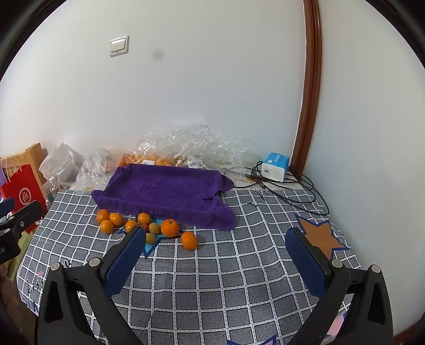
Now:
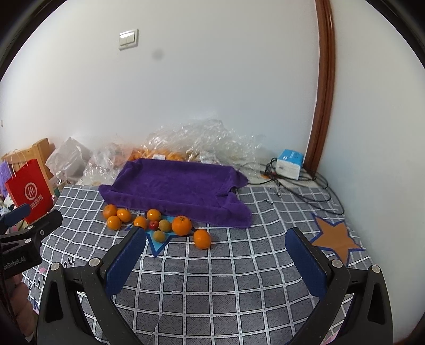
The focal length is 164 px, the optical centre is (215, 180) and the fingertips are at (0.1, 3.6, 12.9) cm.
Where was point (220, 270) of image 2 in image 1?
[206, 269]
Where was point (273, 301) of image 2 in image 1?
[256, 298]
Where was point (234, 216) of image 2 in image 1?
[219, 219]
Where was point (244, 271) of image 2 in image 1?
[229, 269]
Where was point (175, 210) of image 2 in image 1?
[164, 214]
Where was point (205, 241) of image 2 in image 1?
[191, 242]
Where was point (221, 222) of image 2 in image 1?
[207, 225]
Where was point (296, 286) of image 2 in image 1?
[278, 284]
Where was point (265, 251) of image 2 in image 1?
[248, 251]
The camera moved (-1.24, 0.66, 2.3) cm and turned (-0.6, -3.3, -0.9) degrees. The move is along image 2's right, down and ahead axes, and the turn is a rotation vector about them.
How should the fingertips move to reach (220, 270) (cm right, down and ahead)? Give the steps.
Same point in image 1: (206, 269)
Lens distortion: too large to triangulate
Depth ~ 26.2 cm
Right of the camera ~ 0.9 cm
Down from the camera ~ 16.0 cm
From the fingertips = (right, down, depth) - fingertips = (0.9, 16.0, 26.2) - (0.1, 3.6, 12.9) = (0.8, 12.4, 13.3) cm
Between the fingers? no
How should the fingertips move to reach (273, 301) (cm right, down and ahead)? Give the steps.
Same point in image 1: (256, 298)
Lens distortion: too large to triangulate
Depth ~ 20.4 cm
Right of the camera ~ 9.5 cm
Down from the camera ~ 20.0 cm
From the fingertips = (right, down, depth) - fingertips = (9.5, 20.0, 20.4) - (0.1, 3.6, 12.9) = (9.4, 16.4, 7.5) cm
Between the fingers? no
